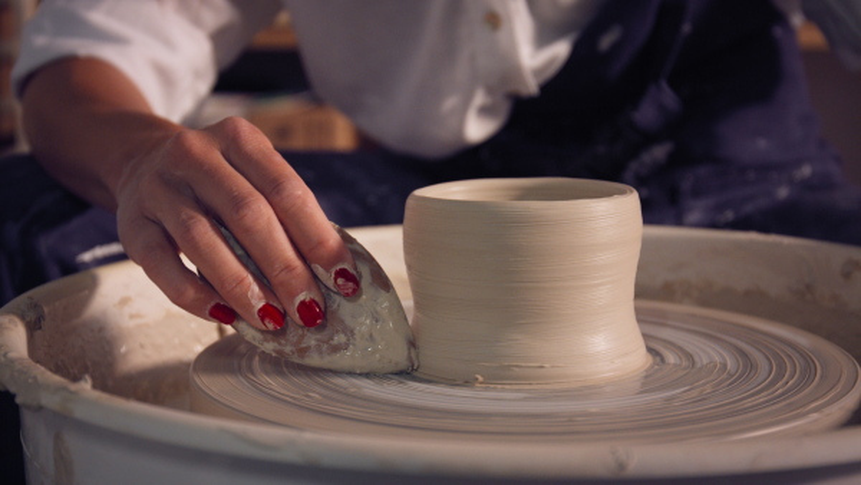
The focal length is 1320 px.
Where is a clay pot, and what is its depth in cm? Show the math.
Position in the image: (524, 281)
Endpoints: (406, 264), (633, 293)
Apparent span = sqrt((633 - 406)**2 + (293 - 264)**2) = 229 px
Actual span ~ 10.5 cm
Depth = focal length * actual span / apparent span = 1320 * 10.5 / 229 = 60.5 cm
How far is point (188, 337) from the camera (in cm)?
75.1
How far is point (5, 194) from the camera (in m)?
0.833
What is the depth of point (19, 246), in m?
0.798
